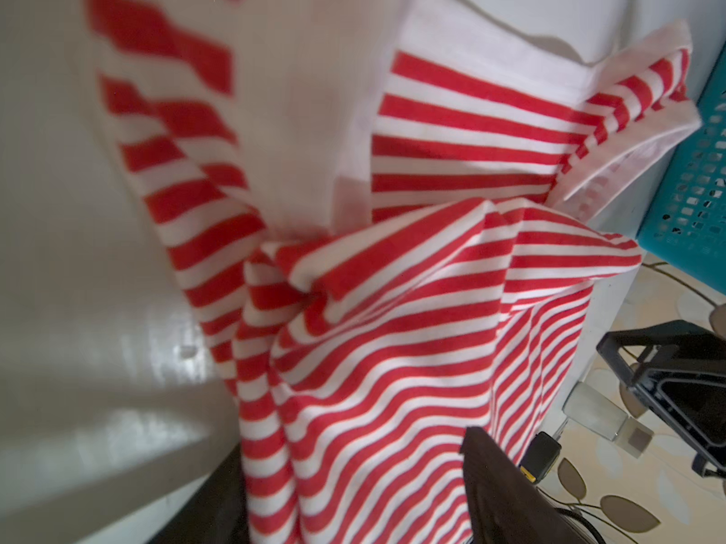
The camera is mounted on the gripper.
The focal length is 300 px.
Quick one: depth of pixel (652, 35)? 0.123 metres
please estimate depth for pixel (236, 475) 0.074 metres
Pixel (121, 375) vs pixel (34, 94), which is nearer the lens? pixel (34, 94)
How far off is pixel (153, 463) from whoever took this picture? 0.077 metres
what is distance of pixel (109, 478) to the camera 0.072 metres
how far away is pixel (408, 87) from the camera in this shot 0.074 metres
